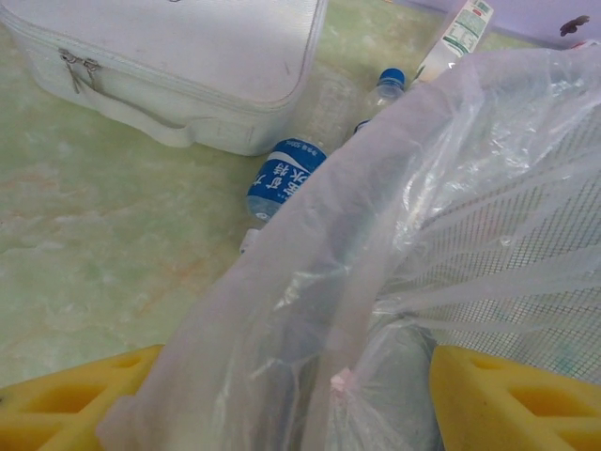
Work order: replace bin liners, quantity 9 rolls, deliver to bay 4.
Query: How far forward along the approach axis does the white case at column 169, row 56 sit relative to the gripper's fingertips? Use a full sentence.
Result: Along the gripper's pointing direction, the white case at column 169, row 56 lies ahead of the fingertips by 257 millimetres.
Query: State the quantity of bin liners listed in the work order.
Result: 9 rolls
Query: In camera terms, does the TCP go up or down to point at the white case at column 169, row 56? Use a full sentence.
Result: For the fingers to point right at the white case at column 169, row 56, the wrist-cam view says move up.
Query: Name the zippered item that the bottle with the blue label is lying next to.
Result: A white case.
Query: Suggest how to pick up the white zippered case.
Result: Lift it by its handle.
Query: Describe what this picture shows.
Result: Yellow gripper fingers are near a mesh bin lined with a translucent plastic bag, with plastic bottles, a carton and a white zippered case on a green marbled surface.
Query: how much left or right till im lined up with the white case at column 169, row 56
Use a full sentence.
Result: To be in line with the white case at column 169, row 56, the fingertips should slide 113 millimetres left.
